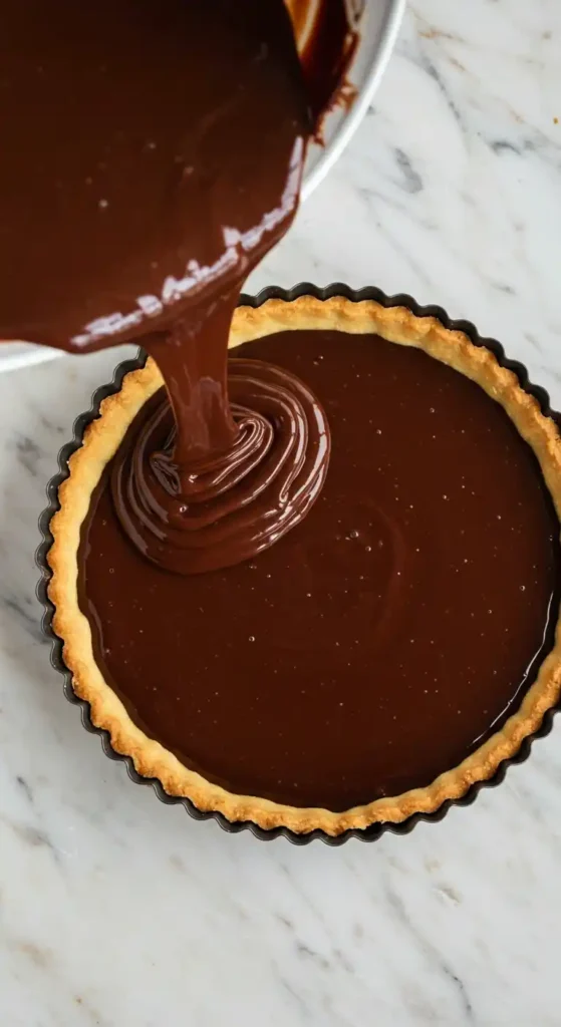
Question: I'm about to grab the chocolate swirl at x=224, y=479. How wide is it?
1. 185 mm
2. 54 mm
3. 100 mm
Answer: 3

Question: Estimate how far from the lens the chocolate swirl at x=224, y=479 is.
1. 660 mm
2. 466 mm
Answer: 1

